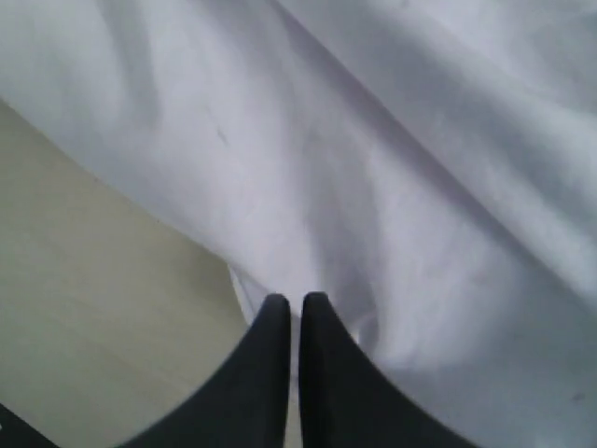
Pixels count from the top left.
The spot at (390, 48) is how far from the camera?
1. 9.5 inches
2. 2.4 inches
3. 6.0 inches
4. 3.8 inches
3
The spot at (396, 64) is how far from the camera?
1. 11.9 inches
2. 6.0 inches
2
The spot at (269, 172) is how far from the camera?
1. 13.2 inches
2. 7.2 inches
2
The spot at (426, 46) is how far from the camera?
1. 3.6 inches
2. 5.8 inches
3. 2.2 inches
2
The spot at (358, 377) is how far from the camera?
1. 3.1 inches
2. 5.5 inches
1
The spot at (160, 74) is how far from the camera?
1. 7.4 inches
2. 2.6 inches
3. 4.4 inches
1
